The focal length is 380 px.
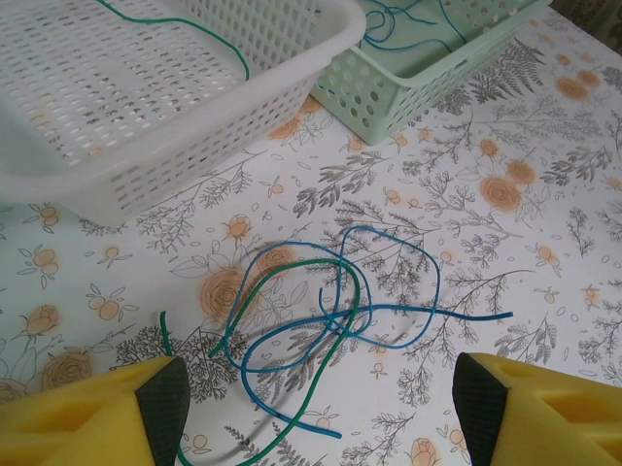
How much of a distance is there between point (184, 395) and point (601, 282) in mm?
356

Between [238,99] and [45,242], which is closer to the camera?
[238,99]

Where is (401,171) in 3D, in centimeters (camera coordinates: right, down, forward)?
(7.9, -5.7, 34.4)

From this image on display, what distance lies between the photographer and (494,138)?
1.265 feet

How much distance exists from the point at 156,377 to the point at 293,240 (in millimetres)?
216

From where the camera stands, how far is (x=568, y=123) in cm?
41.7

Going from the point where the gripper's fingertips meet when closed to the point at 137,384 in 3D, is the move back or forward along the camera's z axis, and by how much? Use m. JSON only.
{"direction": "back", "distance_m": 0.019}

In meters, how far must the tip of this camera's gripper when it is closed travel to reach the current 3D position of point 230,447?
0.163

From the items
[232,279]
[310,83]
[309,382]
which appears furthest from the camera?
[310,83]

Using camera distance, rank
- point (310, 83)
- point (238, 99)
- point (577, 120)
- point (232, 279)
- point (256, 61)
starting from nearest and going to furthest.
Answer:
point (238, 99)
point (232, 279)
point (310, 83)
point (256, 61)
point (577, 120)

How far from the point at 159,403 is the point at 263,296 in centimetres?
18.8

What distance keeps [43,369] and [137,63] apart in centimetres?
27.3

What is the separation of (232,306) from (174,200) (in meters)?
0.098

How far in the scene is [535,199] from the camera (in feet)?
1.159

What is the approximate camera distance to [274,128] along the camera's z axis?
326 mm

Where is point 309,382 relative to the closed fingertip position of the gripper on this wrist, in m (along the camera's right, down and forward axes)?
(-0.005, 0.062, 0.151)

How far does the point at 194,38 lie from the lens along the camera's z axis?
37.8 centimetres

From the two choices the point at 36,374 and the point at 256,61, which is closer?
the point at 36,374

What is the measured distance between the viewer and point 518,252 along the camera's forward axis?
32.0 centimetres

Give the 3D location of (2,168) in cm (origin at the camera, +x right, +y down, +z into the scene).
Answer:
(-14.3, -3.0, 17.2)

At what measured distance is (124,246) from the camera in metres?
0.269

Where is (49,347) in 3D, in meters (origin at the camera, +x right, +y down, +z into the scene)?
(-0.163, 0.070, 0.230)

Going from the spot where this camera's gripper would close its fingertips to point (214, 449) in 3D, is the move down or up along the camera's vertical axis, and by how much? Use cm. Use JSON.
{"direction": "down", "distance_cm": 9.1}

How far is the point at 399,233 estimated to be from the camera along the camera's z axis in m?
0.311

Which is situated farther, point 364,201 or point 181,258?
point 364,201

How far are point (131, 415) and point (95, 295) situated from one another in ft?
0.700

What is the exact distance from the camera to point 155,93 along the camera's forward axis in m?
0.338
